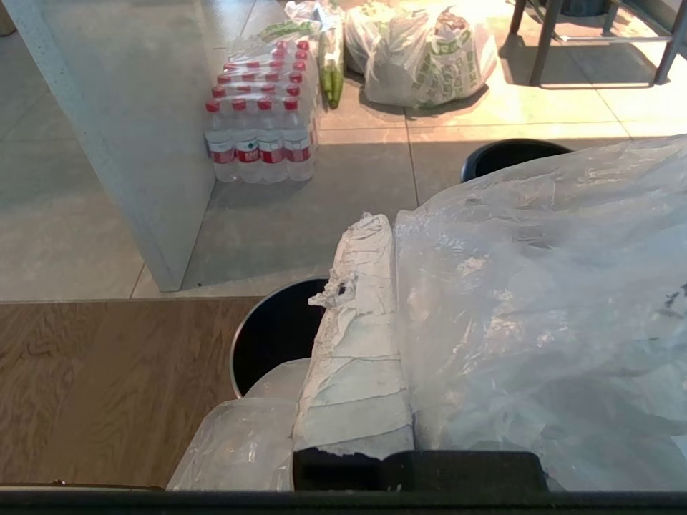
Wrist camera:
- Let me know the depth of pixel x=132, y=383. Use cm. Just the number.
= 82.6
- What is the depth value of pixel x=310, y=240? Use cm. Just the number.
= 104.5
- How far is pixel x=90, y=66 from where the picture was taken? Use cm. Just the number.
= 67.4
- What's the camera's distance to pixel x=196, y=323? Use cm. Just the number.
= 90.7
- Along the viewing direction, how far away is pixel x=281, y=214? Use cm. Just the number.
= 111.1
